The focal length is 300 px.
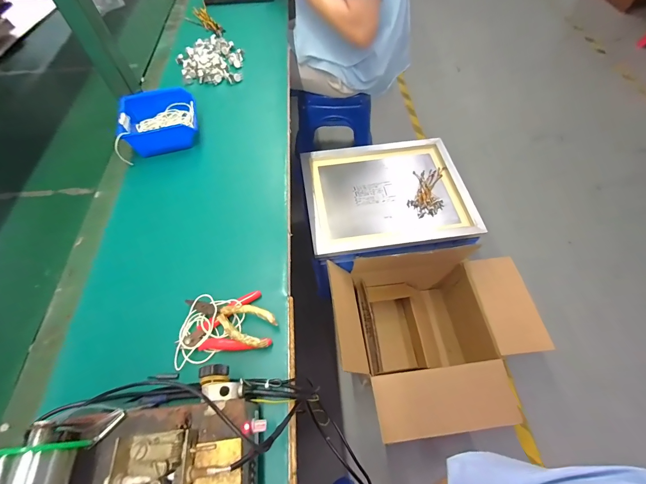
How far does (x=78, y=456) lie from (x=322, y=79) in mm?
1086

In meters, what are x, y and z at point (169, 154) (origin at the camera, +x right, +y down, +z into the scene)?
(-0.302, -0.172, 0.596)

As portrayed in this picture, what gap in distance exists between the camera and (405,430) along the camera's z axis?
0.828 metres

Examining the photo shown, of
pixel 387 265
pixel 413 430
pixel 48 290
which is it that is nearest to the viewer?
pixel 48 290

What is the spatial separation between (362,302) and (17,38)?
126.5 centimetres

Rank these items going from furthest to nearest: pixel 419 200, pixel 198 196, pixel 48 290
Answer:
pixel 419 200
pixel 198 196
pixel 48 290

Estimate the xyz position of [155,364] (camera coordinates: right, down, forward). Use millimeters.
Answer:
(-267, 195, 484)

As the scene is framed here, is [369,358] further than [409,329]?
No

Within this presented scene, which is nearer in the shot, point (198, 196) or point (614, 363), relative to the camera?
point (198, 196)

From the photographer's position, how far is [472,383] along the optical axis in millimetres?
890

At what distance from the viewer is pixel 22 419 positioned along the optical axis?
370mm

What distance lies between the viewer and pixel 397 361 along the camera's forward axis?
1063mm

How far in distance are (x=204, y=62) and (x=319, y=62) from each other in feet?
1.316

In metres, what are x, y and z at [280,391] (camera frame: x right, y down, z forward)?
(-0.052, 0.182, 0.370)

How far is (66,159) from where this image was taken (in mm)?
622

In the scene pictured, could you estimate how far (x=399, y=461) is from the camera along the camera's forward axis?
905mm

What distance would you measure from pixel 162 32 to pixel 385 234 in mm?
864

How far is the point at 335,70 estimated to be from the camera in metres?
0.990

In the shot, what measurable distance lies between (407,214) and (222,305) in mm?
701

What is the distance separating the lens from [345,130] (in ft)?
5.600

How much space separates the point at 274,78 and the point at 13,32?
0.772 m

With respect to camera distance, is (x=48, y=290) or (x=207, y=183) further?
(x=207, y=183)

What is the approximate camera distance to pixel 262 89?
27.98 inches
